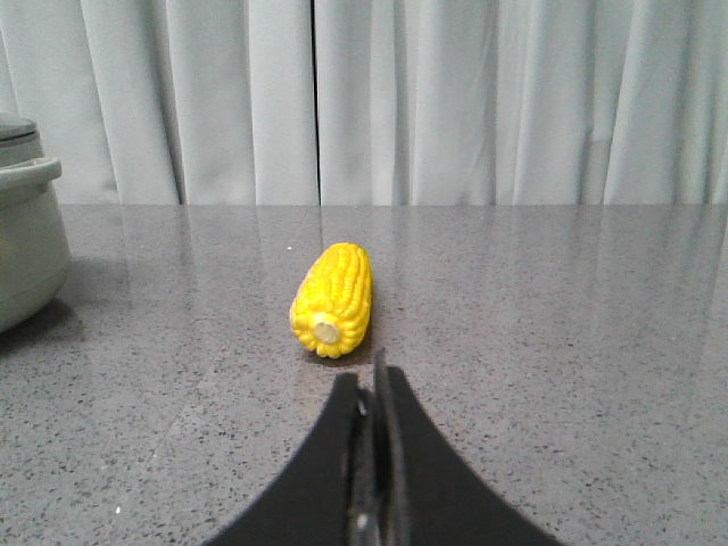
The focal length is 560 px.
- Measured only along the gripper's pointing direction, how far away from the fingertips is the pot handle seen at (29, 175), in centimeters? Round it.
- 24 cm forward.
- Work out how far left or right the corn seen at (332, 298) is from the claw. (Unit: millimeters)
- 22 mm to the left, roughly.
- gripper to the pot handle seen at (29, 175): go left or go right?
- From what I can see, left.
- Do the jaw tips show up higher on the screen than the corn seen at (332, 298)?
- No.
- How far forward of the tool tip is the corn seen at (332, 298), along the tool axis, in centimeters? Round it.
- 22 cm forward.
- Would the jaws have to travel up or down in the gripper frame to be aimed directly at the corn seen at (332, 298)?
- The gripper should go down.
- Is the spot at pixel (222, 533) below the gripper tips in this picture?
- Yes.
